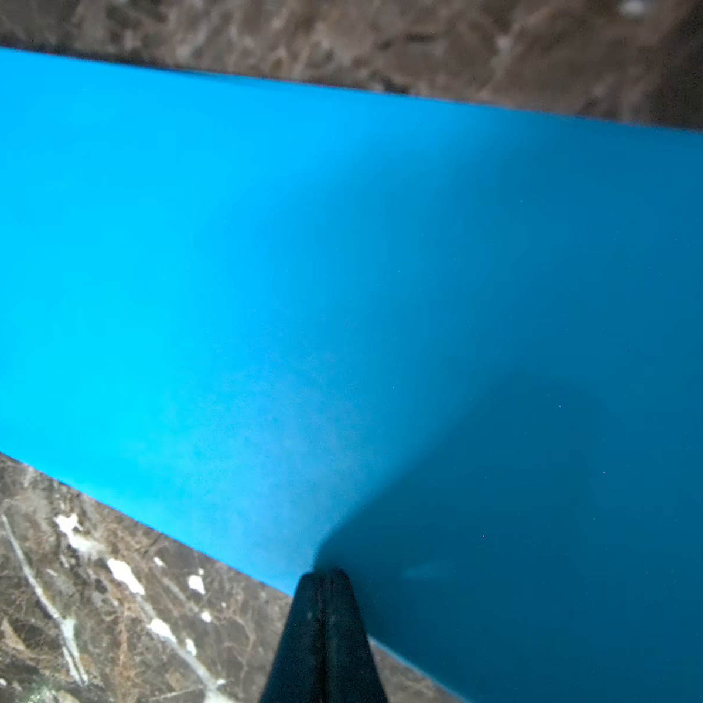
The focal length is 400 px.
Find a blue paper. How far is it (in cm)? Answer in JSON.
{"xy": [480, 355], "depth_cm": 7.2}
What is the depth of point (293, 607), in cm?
7.9
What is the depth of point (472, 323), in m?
0.072
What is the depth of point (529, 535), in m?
0.074
